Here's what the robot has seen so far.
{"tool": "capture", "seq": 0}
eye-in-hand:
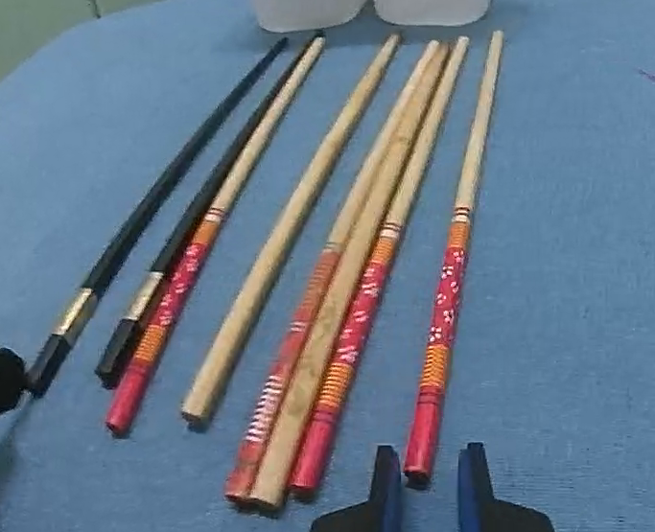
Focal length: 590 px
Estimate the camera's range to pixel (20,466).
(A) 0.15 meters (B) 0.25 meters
A
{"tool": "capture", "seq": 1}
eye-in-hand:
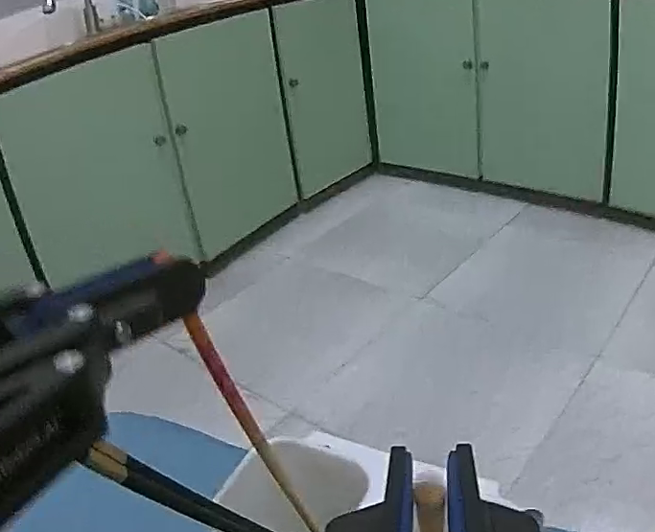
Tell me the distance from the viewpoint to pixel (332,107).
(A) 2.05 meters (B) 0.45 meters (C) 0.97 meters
A
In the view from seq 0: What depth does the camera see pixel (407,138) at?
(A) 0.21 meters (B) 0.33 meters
A
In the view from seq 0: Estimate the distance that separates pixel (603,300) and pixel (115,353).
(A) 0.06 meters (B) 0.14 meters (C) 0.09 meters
B
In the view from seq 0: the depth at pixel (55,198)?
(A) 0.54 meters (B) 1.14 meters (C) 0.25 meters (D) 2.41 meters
C
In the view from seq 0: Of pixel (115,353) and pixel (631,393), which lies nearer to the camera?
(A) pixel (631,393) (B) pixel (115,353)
A
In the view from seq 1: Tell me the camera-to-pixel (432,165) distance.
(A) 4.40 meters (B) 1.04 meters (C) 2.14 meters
C
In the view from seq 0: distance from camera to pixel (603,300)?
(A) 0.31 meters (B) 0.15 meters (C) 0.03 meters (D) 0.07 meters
B
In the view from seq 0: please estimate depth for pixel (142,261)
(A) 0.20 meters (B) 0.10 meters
A
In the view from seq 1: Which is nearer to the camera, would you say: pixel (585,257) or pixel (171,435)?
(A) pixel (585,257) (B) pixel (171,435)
B
